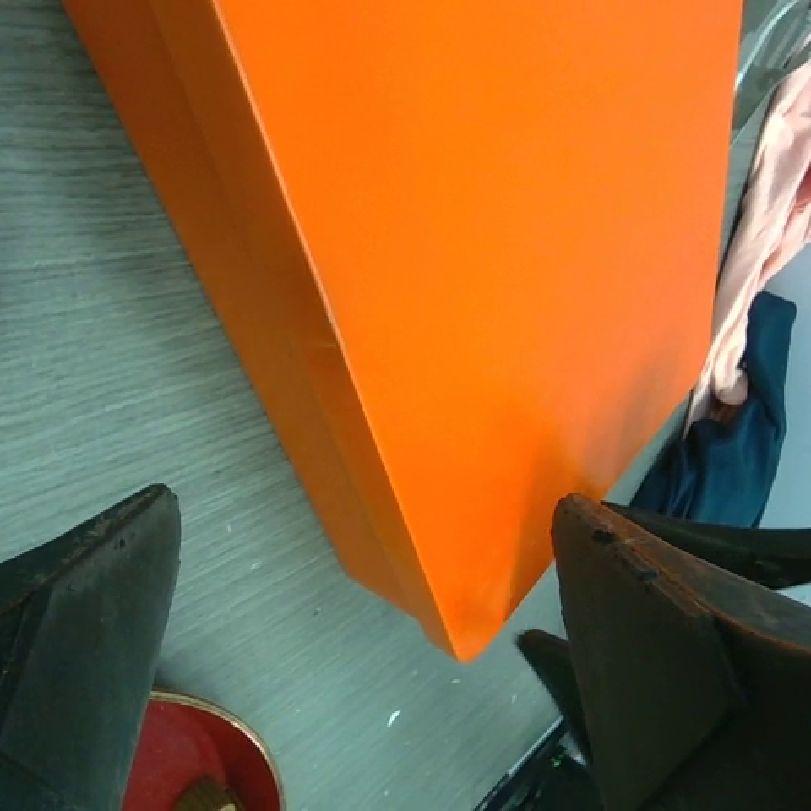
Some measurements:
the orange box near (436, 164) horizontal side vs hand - right
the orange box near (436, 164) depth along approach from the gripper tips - 7 cm
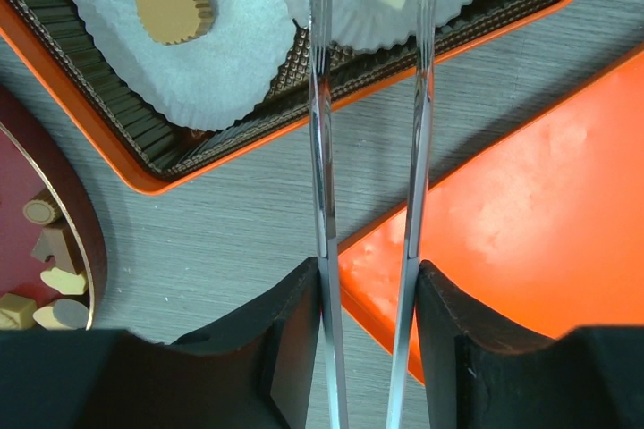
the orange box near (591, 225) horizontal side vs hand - right
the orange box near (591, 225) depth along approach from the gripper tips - 6 cm
